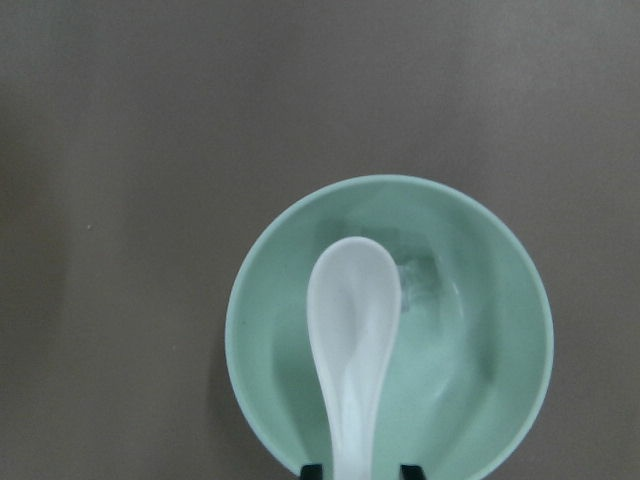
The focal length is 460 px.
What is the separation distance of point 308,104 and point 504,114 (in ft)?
0.35

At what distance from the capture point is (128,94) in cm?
26.9

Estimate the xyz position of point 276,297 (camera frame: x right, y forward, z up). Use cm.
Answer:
(-2.1, 21.9, -2.8)

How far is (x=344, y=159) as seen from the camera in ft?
0.83

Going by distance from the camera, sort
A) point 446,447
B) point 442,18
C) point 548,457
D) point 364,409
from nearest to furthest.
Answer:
point 364,409 < point 446,447 < point 548,457 < point 442,18

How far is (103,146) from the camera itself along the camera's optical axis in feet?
0.88

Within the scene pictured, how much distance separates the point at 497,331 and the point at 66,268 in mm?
234

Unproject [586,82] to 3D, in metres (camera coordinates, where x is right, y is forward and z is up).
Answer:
(0.141, 0.246, 0.083)

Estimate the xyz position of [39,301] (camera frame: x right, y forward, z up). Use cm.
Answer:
(-16.1, 26.4, -3.6)

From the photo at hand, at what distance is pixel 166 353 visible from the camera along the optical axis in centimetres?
25.5

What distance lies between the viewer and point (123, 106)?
0.881 ft

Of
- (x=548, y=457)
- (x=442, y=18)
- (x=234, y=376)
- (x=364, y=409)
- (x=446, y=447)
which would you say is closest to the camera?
(x=364, y=409)

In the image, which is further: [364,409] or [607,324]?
[607,324]

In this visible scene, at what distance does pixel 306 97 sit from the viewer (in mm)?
259

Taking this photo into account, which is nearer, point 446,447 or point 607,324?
point 446,447

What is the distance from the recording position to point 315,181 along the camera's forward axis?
25.5 centimetres

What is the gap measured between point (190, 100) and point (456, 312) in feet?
0.61

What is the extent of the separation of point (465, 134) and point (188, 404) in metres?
0.21

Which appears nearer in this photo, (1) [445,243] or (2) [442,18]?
(1) [445,243]

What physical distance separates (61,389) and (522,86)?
30.4cm

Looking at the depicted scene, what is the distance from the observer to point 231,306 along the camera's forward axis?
19.3 cm

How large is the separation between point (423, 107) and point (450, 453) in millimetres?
174

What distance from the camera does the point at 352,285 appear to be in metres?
0.17
